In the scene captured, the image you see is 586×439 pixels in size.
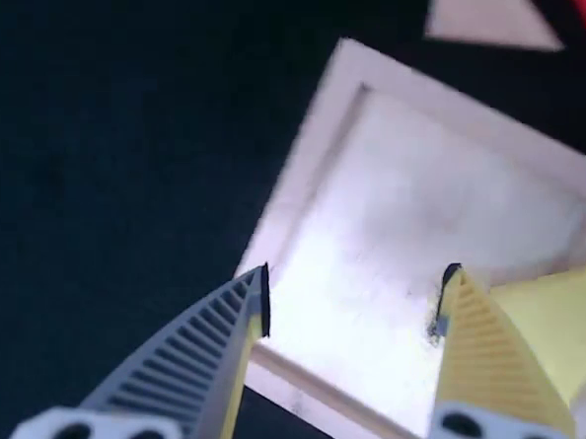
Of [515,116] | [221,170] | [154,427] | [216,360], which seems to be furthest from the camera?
[221,170]

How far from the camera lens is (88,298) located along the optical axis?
0.174 m

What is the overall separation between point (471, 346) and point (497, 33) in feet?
0.278

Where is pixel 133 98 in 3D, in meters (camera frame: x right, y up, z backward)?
(-0.054, 0.041, -0.152)

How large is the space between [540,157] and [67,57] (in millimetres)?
154

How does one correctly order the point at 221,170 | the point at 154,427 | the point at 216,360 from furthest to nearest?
1. the point at 221,170
2. the point at 216,360
3. the point at 154,427

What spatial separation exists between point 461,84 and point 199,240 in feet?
0.323

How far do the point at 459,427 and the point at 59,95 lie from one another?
0.157 meters

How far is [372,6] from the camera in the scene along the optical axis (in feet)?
0.427

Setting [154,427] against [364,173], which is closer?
[154,427]

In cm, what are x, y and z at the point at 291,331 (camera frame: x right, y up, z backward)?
(-0.1, -3.9, -15.7)

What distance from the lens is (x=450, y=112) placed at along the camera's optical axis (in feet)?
0.426

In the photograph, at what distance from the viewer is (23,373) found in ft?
0.622

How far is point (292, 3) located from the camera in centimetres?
13.5

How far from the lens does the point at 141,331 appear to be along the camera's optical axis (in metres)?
0.173

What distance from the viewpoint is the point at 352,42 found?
0.131 m

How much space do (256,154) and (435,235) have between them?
0.063 metres

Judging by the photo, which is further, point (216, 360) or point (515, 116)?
point (515, 116)

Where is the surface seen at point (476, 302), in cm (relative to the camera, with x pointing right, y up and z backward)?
(4.6, -2.1, -11.3)

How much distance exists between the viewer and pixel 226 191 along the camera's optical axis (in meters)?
0.153

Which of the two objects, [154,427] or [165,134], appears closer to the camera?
[154,427]

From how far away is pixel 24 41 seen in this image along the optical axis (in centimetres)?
15.5

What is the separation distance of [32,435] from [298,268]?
9.4 cm
